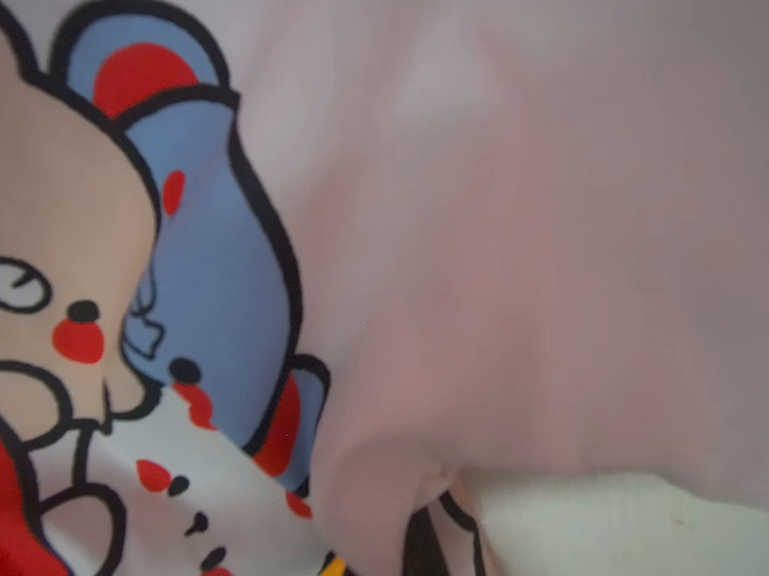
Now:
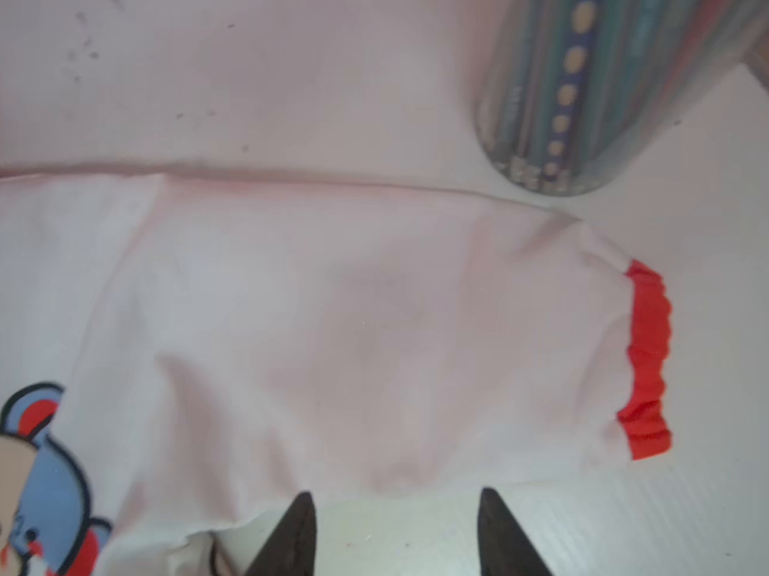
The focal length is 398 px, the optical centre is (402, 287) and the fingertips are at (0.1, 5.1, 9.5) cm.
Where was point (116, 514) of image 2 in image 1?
[338, 358]
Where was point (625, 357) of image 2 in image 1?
out of view
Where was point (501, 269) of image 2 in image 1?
out of view
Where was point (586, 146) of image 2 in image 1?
out of view
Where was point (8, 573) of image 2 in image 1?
[97, 384]
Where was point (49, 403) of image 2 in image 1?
[174, 64]
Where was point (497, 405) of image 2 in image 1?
out of view
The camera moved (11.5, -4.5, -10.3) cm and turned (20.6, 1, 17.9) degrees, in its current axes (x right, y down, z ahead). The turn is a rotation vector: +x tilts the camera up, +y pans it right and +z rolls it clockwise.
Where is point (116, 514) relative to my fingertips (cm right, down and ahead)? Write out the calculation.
Same point in image 1: (338, 358)
Lens distortion: small
With the camera's turn undone = (338, 358) rotated by (-20.6, -1, -17.9) degrees = (374, 543)
Disparity in x = 374 - 116 = 258 px
Pixels from centre = 374 - 402 = -28 px
Depth = (focal length * move right - pixels from centre * move ahead) / disparity = (398 * 11.5 - (-28) * (-10.3)) / 258 = (4577 - 288.4) / 258 = 4288.6 / 258 = 16.6 cm
Right of the camera ~ -12.0 cm
Down from the camera ~ 8.9 cm
From the fingertips = (right, down, depth) - fingertips = (-12.0, 8.9, 16.6) - (0.1, 5.1, 9.5) = (-12.1, 3.8, 7.1) cm
Would closing now pinch that exact spot? no
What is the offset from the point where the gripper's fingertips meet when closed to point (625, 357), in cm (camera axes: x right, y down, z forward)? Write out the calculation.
Same point in image 1: out of view, so can't triangulate
Estimated depth ~ 17.0 cm
Right of the camera ~ 9.5 cm
Down from the camera ~ 2.8 cm
From the fingertips = (right, down, depth) - fingertips = (9.5, 2.8, 17.0) - (0.1, 5.1, 9.5) = (9.4, -2.3, 7.5) cm
Would closing now pinch that exact spot? no
